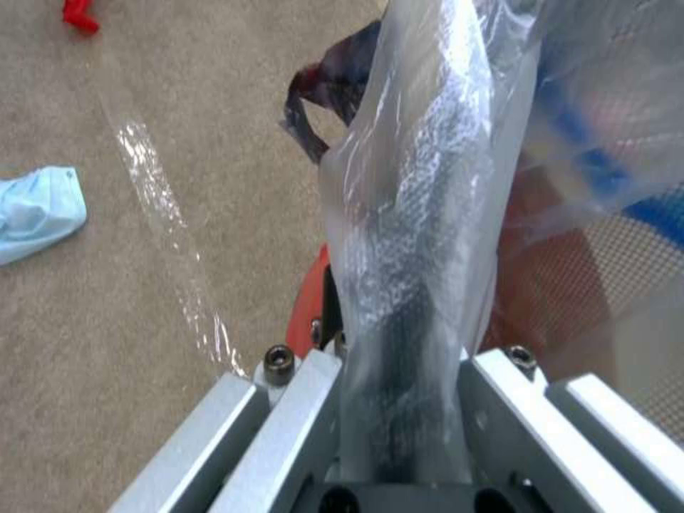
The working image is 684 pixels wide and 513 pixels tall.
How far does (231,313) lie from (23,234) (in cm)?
24.3

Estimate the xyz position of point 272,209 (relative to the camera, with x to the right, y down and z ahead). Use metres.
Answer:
(-0.104, -0.053, 0.535)

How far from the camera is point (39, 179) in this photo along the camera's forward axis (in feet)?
1.376

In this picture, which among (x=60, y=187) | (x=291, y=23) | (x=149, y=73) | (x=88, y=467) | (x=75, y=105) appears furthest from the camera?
(x=291, y=23)

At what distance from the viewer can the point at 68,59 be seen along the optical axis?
0.512 m

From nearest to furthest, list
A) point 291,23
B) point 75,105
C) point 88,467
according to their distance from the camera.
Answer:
1. point 88,467
2. point 75,105
3. point 291,23

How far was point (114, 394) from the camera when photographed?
40.0 cm

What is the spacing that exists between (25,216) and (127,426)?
0.710 ft

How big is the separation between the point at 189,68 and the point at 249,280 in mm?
302

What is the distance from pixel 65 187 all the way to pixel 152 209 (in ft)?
0.324

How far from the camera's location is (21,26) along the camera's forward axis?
51.1cm

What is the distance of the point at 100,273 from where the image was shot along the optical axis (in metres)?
0.432

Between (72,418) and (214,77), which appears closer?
(72,418)

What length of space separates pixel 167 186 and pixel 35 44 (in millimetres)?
255

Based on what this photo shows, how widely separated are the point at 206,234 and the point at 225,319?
0.320ft

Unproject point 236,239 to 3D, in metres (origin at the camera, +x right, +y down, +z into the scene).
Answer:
(-0.149, -0.018, 0.502)

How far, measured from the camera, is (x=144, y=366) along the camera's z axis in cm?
41.8

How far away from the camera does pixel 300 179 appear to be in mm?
566

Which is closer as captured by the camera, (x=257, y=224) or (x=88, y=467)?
(x=88, y=467)

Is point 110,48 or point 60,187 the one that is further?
point 110,48

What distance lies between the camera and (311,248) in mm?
529

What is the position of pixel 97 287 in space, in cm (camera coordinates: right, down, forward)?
(-30.0, 2.9, 42.6)

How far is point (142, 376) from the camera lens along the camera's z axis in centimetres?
41.4
